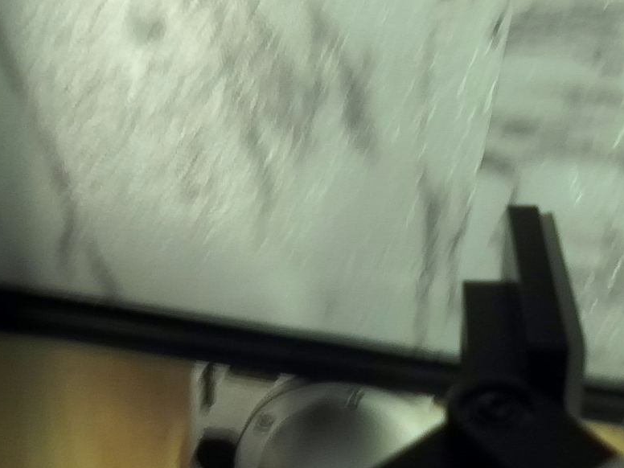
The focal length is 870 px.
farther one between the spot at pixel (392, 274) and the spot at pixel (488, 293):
spot at pixel (392, 274)
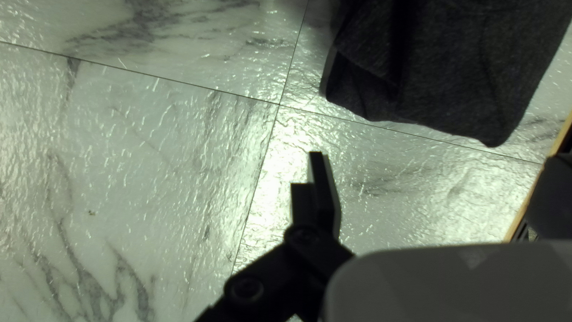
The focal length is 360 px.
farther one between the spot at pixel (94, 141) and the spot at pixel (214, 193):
spot at pixel (214, 193)
